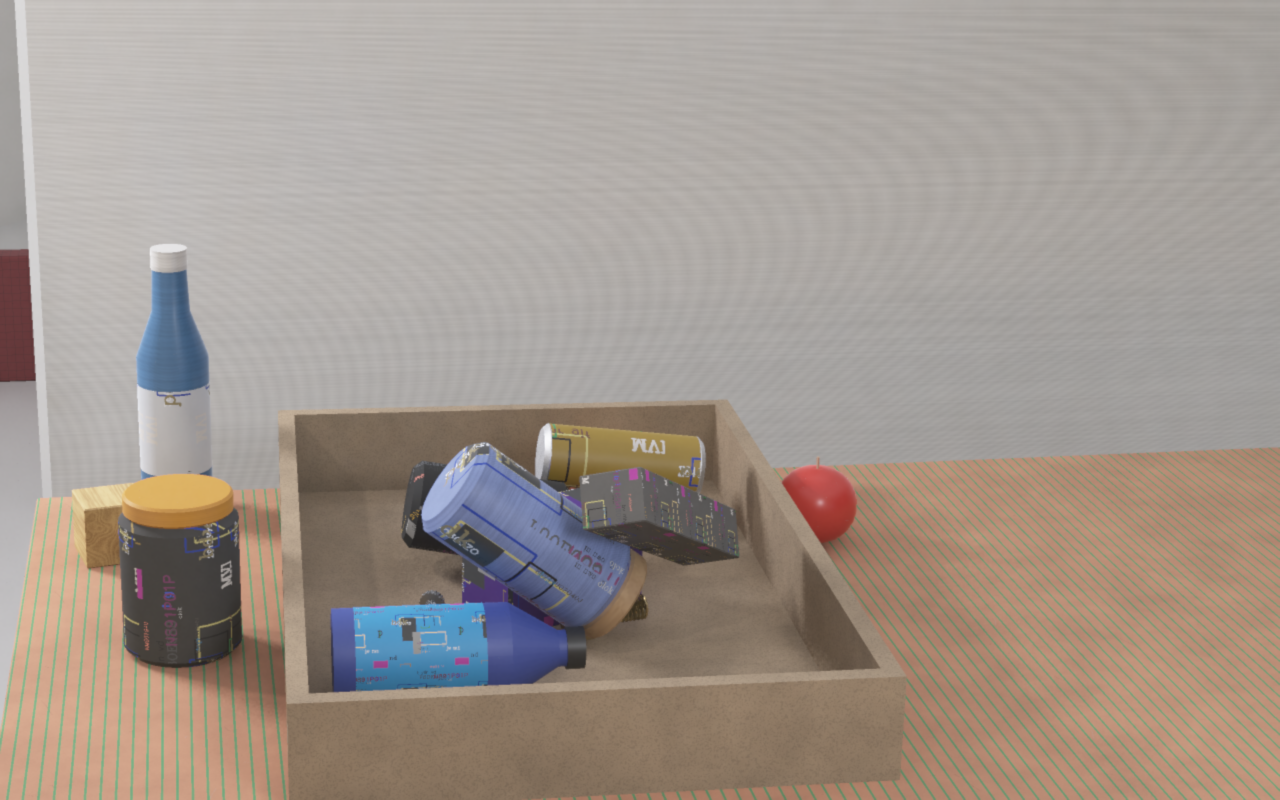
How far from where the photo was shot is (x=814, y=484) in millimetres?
1889

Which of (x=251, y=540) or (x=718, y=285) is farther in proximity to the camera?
(x=718, y=285)

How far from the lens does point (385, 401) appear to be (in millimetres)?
2380

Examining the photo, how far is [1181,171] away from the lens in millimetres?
2476

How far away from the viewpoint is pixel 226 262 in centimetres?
230.3

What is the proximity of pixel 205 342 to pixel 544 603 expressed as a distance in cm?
83.8

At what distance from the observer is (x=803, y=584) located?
1.708 metres

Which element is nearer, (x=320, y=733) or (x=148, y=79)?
(x=320, y=733)

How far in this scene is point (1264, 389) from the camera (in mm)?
2577

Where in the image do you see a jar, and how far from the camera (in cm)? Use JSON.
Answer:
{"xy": [532, 540], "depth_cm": 157.6}

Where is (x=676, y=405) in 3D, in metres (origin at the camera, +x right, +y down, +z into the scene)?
(0.033, 0.005, 2.027)

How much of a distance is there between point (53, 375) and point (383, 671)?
88.5 centimetres

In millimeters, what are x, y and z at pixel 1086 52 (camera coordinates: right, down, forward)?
(474, -369, 2414)

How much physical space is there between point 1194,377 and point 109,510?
1287 mm

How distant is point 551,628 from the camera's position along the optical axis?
1599mm

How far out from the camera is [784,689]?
1472 millimetres

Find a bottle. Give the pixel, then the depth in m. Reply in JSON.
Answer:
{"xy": [173, 376], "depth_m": 1.890}

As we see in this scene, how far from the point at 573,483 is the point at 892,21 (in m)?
0.758

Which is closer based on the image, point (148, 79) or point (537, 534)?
point (537, 534)
